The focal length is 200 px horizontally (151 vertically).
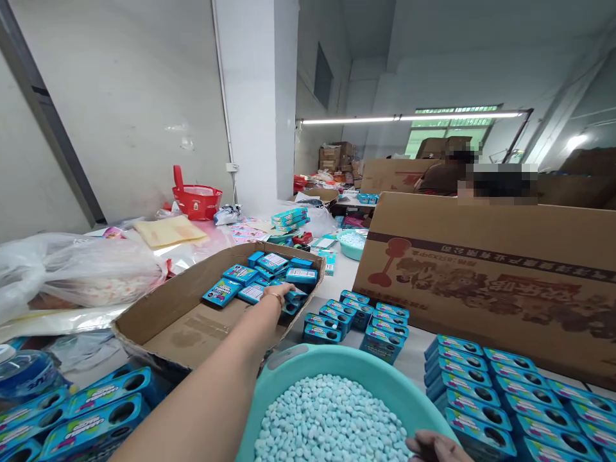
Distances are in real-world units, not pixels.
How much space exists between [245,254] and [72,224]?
865 millimetres

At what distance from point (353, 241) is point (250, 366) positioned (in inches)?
34.15

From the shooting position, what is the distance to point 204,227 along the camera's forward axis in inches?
41.20

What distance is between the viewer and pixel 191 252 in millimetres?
820

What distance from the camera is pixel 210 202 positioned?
107.3 centimetres

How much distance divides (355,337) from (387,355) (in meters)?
0.12

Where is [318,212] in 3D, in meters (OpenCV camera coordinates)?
(0.068, -0.166, 1.379)

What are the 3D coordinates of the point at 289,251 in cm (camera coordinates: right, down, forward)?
(-7.9, 11.1, 81.7)

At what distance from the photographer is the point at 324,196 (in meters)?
2.07

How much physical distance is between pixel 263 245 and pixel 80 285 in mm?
560

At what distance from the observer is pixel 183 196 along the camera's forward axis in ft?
3.32

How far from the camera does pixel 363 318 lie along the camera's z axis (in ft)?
1.88

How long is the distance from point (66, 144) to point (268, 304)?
105.3 centimetres

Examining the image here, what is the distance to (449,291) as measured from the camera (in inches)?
21.35

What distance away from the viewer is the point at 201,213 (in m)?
1.07

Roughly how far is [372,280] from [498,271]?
0.28 meters

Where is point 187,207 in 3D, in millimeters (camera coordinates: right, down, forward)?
(-646, -166, 1048)

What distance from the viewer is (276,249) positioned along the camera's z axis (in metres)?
0.83
